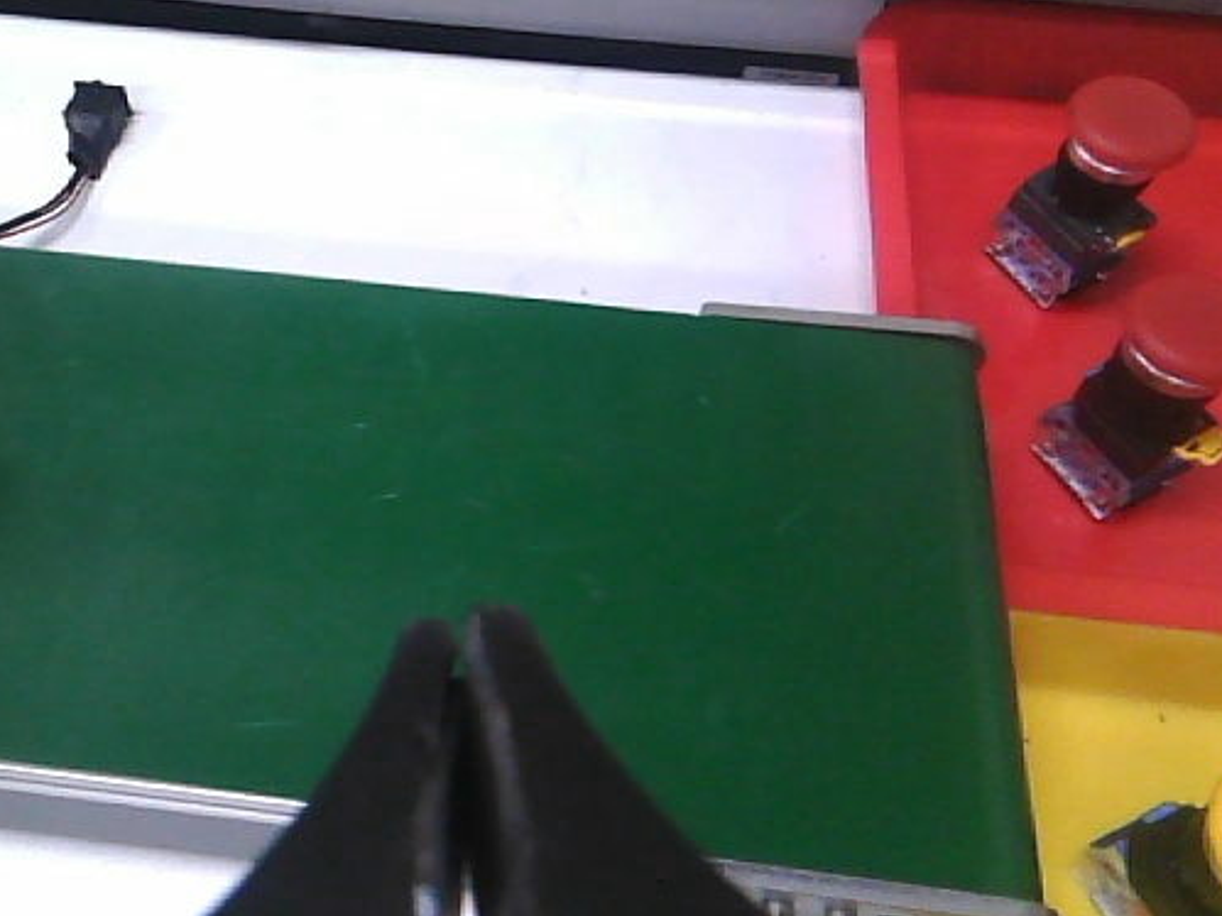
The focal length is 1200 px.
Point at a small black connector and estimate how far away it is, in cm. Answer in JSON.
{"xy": [99, 113], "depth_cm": 47.0}
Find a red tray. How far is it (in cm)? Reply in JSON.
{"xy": [968, 79], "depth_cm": 46.8}
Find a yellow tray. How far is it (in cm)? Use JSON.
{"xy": [1132, 709], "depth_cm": 34.4}
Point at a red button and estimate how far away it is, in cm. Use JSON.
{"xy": [1186, 317], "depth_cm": 32.7}
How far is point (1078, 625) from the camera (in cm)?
33.2
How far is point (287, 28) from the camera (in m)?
0.511
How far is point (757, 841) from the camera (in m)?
0.266
